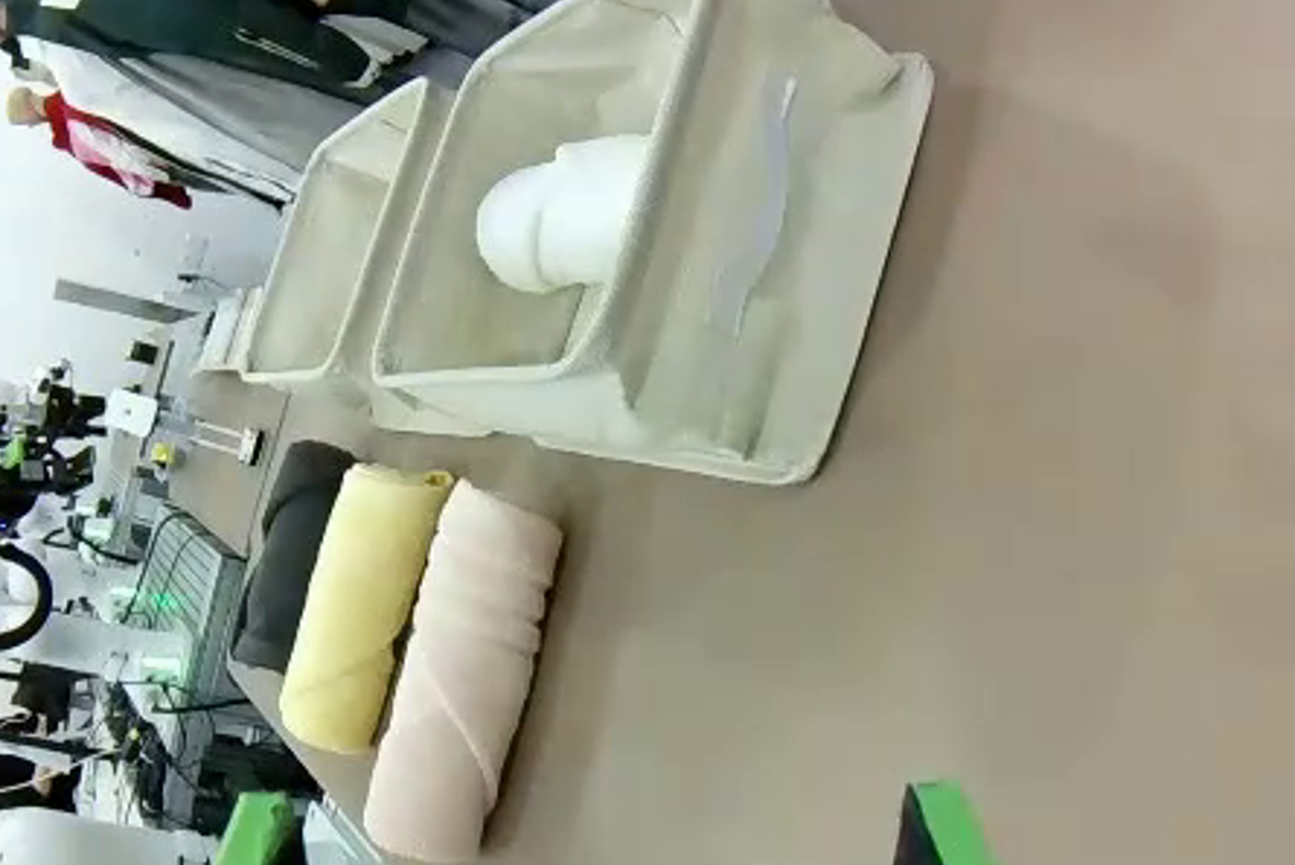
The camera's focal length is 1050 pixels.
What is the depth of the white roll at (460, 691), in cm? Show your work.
True size ≈ 20.8 cm
Opposite edges: (418, 857), (509, 504)
Size in pixels = sqrt((509 - 418)^2 + (857 - 504)^2) = 365 px
Distance = focal length * true size / size in pixels = 1050 * 20.8 / 365 = 59.8 cm
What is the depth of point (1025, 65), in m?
0.403
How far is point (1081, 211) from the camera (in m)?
0.368
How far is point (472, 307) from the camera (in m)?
0.641
